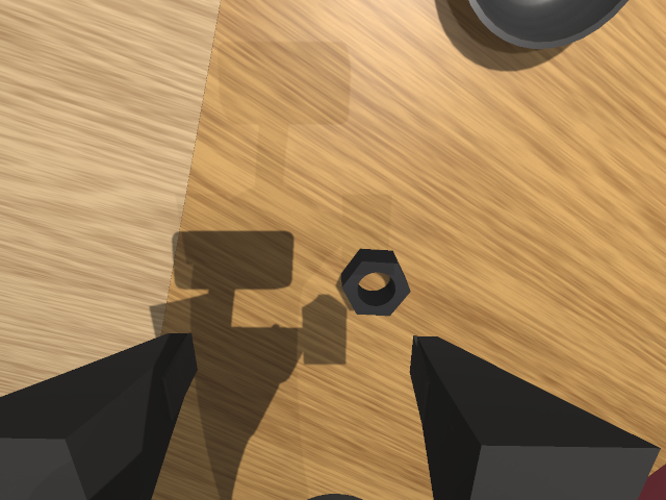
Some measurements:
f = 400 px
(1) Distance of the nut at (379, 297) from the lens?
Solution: ~10.7 inches
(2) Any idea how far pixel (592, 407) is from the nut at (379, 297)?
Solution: ~8.3 inches
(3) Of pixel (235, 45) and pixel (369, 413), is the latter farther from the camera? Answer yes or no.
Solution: Yes
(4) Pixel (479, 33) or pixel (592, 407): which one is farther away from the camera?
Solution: Pixel (592, 407)
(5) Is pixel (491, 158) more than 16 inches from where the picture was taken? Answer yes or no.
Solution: No
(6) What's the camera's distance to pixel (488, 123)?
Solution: ~9.3 inches
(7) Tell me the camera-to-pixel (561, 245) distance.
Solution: ~10.5 inches
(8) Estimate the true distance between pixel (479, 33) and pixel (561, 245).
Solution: ~5.7 inches
